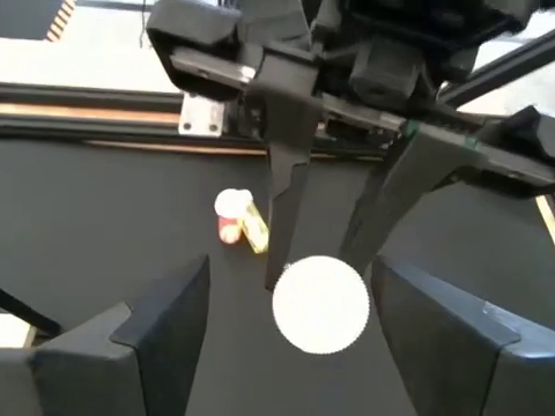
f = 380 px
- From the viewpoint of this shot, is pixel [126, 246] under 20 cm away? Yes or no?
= No.
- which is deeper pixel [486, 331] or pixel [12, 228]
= pixel [12, 228]
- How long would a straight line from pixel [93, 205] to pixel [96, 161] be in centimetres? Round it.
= 6
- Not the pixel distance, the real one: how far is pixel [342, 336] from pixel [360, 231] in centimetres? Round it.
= 6
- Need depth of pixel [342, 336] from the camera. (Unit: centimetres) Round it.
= 11
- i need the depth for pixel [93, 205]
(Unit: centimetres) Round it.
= 39
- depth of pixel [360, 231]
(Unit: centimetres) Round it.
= 16
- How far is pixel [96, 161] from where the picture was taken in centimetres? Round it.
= 42
